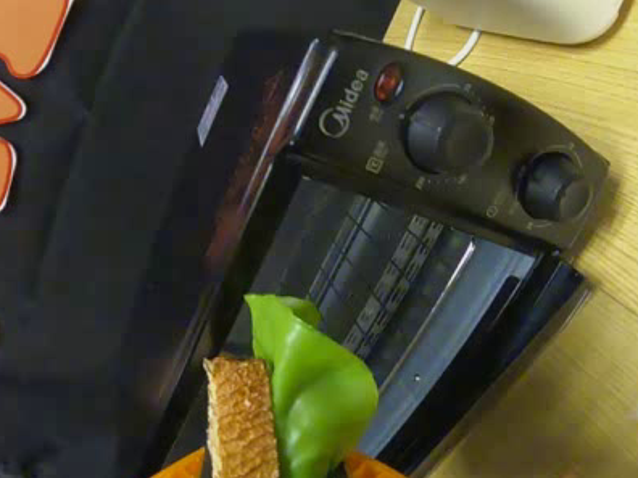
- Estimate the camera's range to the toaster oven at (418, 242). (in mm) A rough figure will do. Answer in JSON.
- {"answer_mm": 339}
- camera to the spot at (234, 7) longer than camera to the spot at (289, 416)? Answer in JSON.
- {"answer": true}
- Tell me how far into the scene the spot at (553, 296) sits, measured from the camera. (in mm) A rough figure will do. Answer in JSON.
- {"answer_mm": 261}
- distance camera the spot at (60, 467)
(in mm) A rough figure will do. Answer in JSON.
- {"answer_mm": 857}
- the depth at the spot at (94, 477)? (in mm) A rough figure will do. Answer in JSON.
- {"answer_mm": 898}
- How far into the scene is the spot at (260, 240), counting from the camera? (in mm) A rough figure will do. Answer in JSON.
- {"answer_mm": 209}
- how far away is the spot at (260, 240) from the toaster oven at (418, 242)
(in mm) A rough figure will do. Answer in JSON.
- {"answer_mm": 157}
